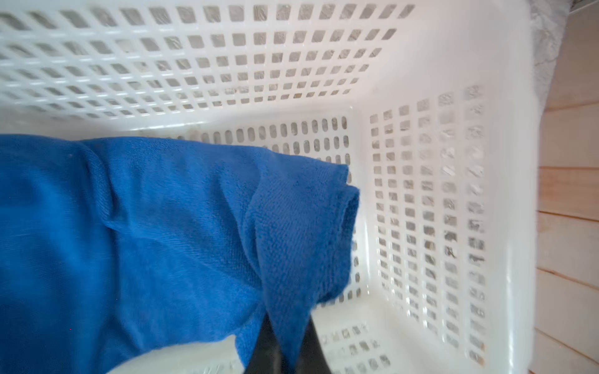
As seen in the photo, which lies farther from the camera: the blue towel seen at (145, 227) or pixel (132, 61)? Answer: That's the blue towel seen at (145, 227).
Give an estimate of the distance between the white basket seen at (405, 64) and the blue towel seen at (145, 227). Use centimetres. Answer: Approximately 19.1 centimetres.
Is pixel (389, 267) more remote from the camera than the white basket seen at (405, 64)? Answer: yes
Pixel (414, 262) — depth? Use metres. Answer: Pixel (414, 262) sits about 0.162 metres away.
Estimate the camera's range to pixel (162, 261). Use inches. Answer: It's 6.0 inches away.
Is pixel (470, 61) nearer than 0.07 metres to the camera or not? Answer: no
